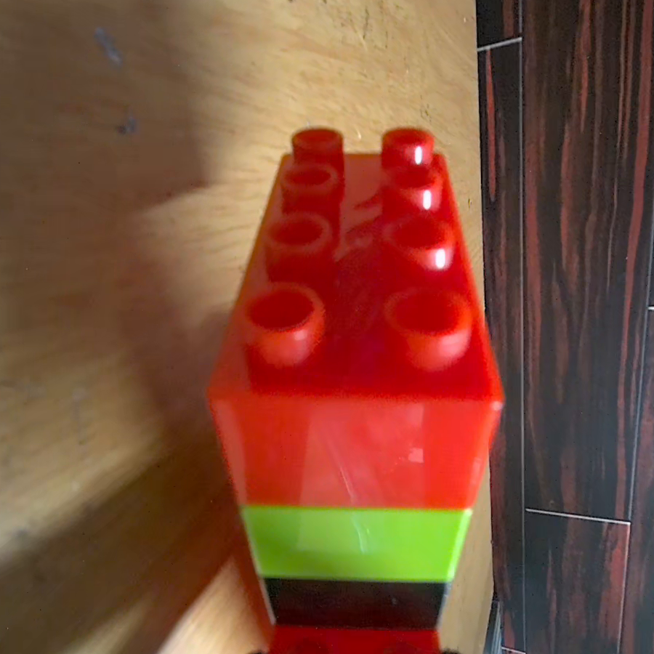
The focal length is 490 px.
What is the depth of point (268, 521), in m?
0.072
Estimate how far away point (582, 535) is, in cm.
57.1
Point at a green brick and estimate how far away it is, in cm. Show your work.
Location: (309, 542)
Opposite edges: (250, 542), (461, 546)
Size in the image = √((461 − 250)² + (546 − 542)²) = 211 px
True size ≈ 3.3 cm
Distance = focal length × true size ÷ size in the image = 490 × 3.3 ÷ 211 = 7.7 cm
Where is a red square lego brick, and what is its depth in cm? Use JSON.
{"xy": [357, 381], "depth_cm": 5.7}
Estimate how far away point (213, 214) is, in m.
0.106
